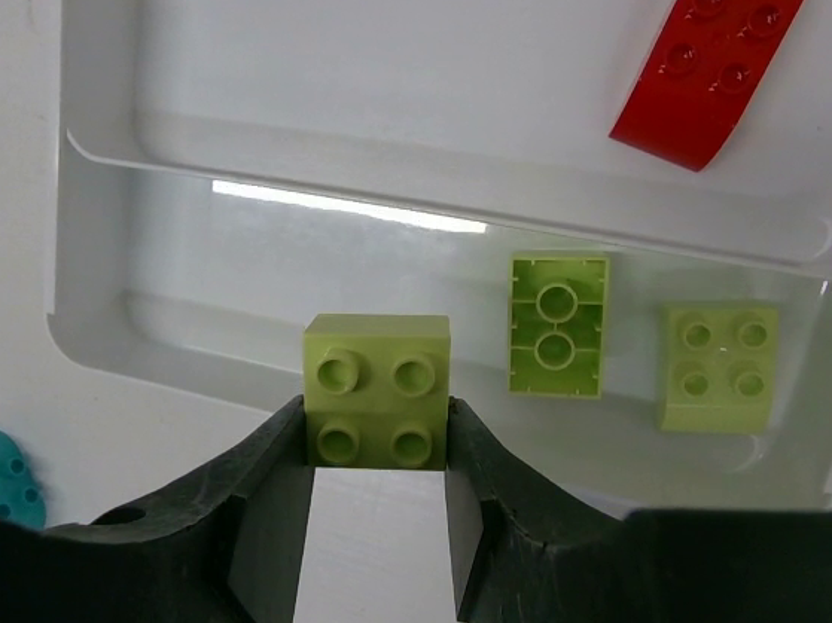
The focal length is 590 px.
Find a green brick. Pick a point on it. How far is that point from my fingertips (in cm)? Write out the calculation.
Where the fingertips would meet: pixel (378, 411), depth: about 14.9 cm
Green brick: pixel (374, 369), depth: about 12.8 cm
Forward = object depth - fingertip depth = 12.8 - 14.9 = -2.1 cm
Right of the fingertips: about 0.0 cm
Down from the fingertips: about -1.2 cm
Distance = sqrt(forward^2 + right^2 + down^2) = sqrt((-2.1)^2 + 0.0^2 + (-1.2)^2) = 2.4 cm
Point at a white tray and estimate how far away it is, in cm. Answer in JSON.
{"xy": [423, 95], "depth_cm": 20.7}
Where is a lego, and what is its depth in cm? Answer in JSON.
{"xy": [721, 347], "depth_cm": 18.5}
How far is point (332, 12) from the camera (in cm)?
20.8
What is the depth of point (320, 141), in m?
0.218
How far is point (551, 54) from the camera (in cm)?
19.5
